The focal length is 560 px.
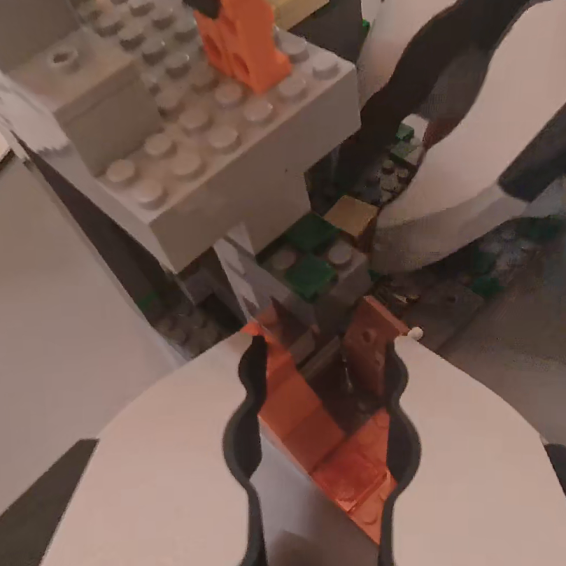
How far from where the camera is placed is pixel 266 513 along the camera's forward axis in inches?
6.12

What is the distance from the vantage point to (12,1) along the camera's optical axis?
97 millimetres

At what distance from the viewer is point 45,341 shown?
0.211m

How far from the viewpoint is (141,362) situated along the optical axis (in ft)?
0.647

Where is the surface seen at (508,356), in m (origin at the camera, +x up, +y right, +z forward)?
(-0.024, 0.072, 0.172)

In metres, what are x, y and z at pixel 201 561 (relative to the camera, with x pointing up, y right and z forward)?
(-0.036, -0.010, 0.068)

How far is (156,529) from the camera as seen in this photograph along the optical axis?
0.073m

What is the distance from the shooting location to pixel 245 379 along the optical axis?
0.366 ft

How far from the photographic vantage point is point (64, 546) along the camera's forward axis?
71 millimetres

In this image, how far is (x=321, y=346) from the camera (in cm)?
15.6

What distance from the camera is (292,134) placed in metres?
0.108
